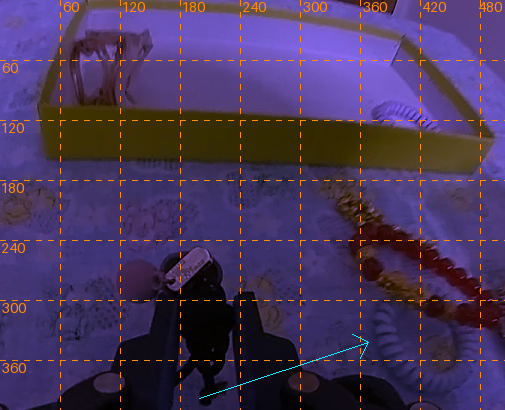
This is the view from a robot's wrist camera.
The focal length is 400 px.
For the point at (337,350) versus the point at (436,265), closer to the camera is the point at (337,350).
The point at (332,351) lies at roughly 14.8 centimeters from the camera.
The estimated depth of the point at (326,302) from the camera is 16.3 centimeters.
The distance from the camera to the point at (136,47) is 20.9 centimeters.
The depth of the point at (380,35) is 32.4 centimeters.
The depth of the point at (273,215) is 18.9 centimeters.
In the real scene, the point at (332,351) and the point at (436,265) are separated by 7.7 centimeters, point to point.
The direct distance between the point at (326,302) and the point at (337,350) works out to 2.2 centimeters.
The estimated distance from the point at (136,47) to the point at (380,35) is 22.3 centimeters.
